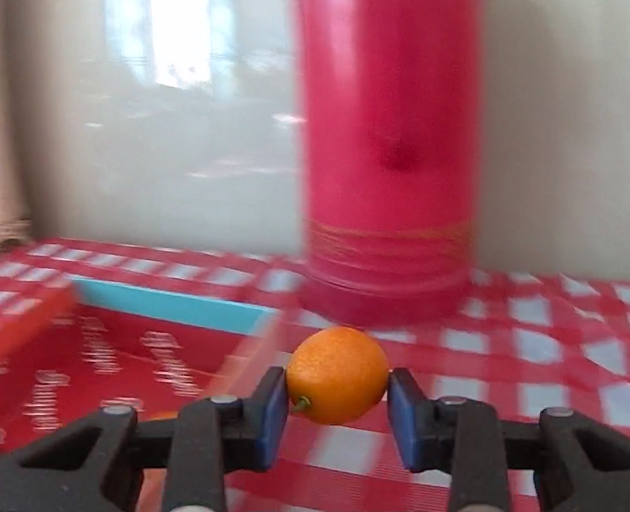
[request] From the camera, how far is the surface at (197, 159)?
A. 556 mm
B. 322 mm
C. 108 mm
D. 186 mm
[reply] A.
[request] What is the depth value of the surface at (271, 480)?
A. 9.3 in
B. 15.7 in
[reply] A.
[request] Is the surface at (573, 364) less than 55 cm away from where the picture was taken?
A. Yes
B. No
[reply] A.
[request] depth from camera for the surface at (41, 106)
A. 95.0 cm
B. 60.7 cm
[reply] B.
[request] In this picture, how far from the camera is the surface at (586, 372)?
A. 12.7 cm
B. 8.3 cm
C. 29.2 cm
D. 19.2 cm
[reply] C.
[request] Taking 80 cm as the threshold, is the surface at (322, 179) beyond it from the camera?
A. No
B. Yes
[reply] A.
